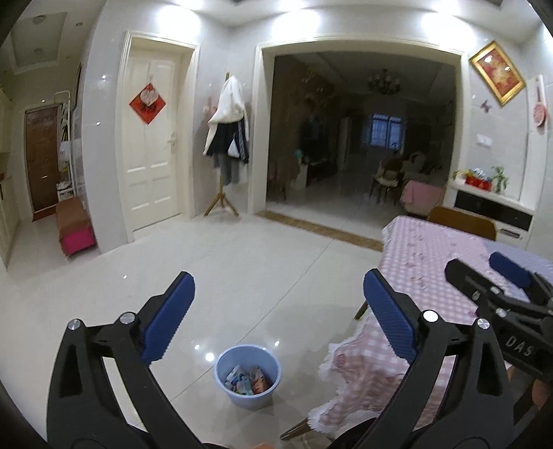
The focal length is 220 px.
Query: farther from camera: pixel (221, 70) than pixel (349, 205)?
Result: No.
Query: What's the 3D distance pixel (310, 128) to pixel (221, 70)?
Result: In the real scene, pixel (310, 128) and pixel (221, 70) are separated by 2.61 m, point to point.
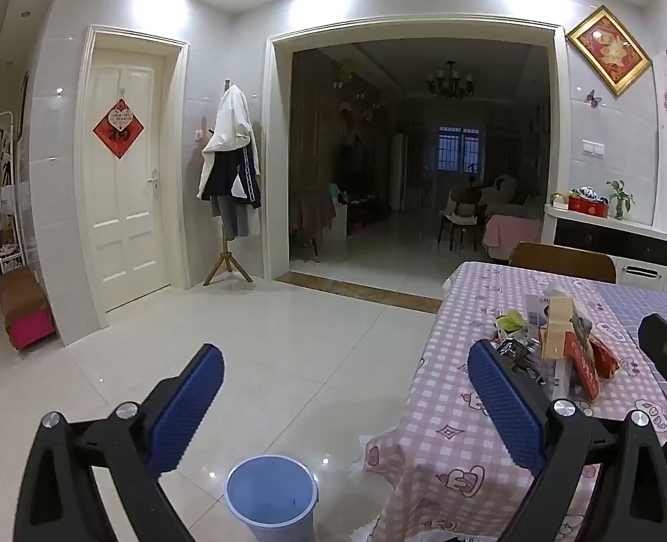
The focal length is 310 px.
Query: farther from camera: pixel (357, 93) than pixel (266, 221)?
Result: Yes.
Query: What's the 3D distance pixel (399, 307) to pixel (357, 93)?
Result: In the real scene, pixel (399, 307) and pixel (357, 93) are separated by 3.79 m, point to point.
